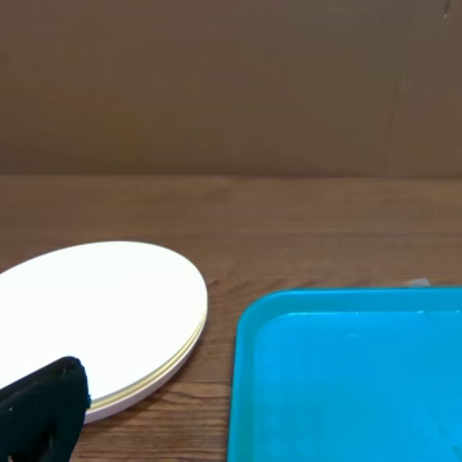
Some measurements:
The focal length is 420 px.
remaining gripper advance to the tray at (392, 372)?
About 15.9 cm
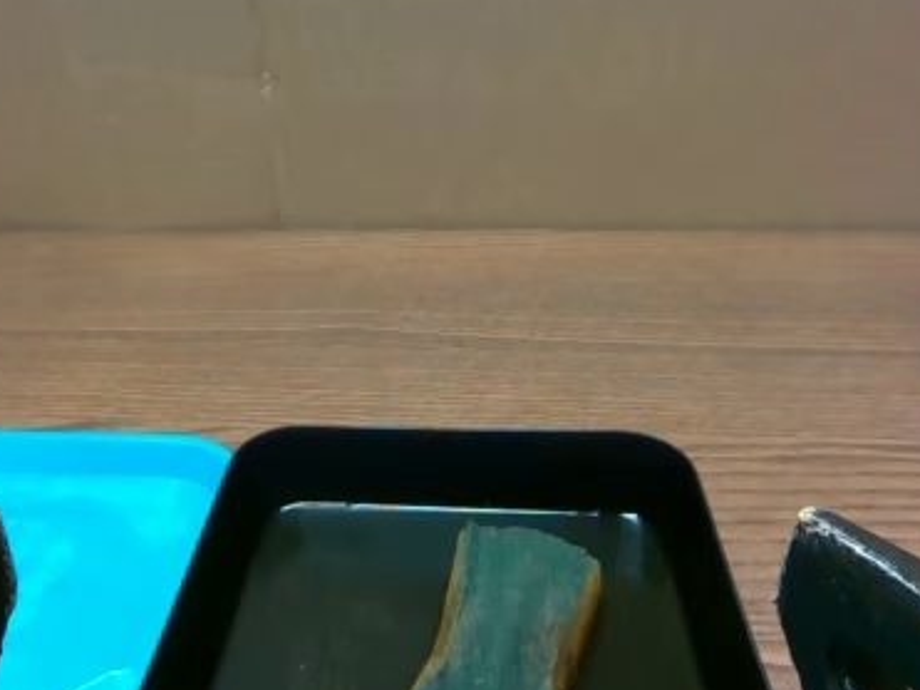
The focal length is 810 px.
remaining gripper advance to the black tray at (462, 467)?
About 20.5 cm
